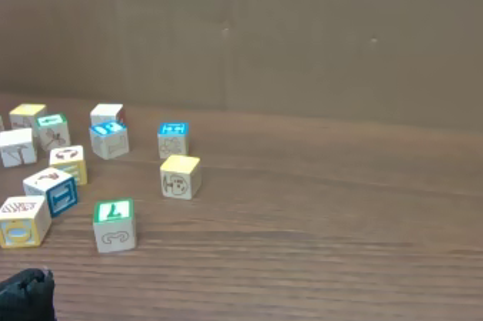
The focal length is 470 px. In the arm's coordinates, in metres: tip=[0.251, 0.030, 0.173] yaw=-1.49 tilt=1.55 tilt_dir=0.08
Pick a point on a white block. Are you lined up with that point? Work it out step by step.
White block: at (113, 216)
Spot straight below the gripper: below the image
Error right in the image ~ -0.145 m
Error up in the image ~ 0.229 m
Image right, in the arm's axes = (cos(yaw), sin(yaw)) = (cos(-1.49), sin(-1.49)) = (0.081, -0.997)
Image up, in the arm's axes = (-sin(yaw), cos(yaw)) = (0.997, 0.081)
Move = error right * image right + error up * image up = -0.145 * (0.081, -0.997) + 0.229 * (0.997, 0.081) = (0.217, 0.163) m
Goal = tip + move = (0.251, 0.030) + (0.217, 0.163) = (0.468, 0.193) m
Length of the move = sqrt(0.217**2 + 0.163**2) = 0.271 m
Lined up (within 0.02 m)? 0.271 >= 0.02, so no
